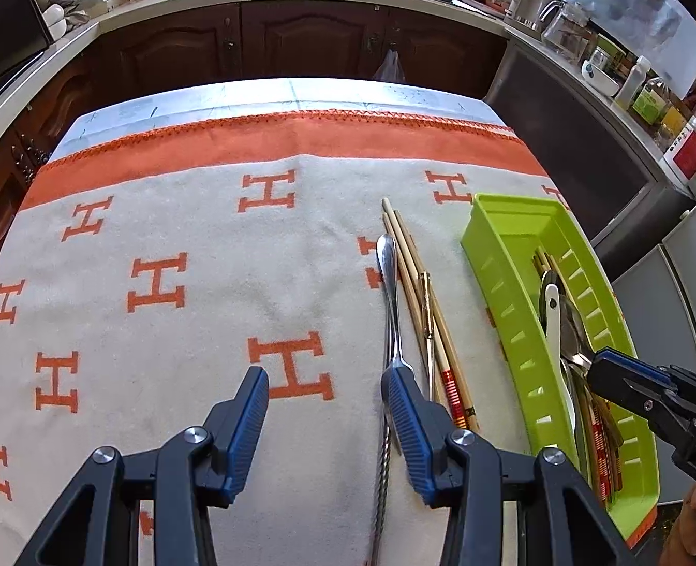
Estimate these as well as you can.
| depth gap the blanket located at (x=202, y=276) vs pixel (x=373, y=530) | 6.4 centimetres |
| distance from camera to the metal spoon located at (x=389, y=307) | 21.5 centimetres |
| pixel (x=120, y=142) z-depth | 26.7 centimetres |
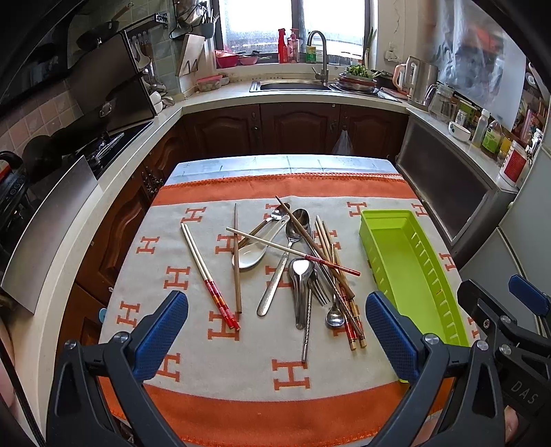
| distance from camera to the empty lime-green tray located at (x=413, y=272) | 31.5 centimetres |
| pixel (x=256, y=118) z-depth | 84.2 centimetres |
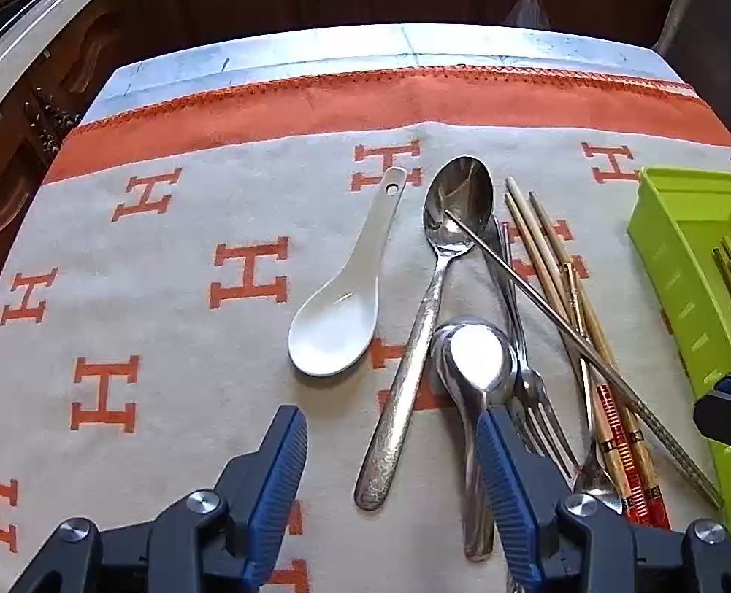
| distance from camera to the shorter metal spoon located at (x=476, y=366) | 19.5 centimetres |
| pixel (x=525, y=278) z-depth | 24.5 centimetres |
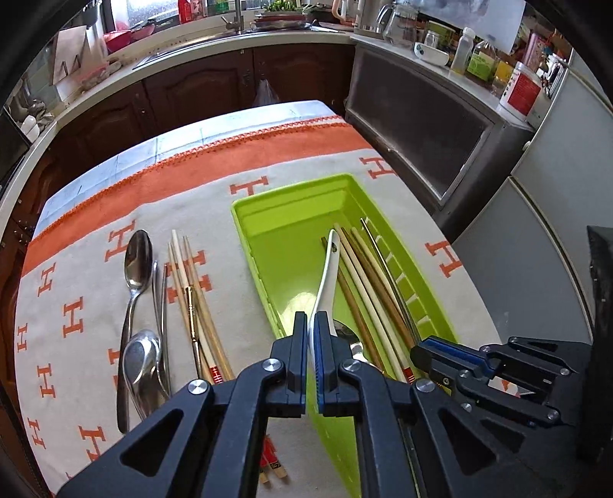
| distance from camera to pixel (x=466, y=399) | 8.1 centimetres |
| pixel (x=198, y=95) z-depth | 58.5 centimetres |
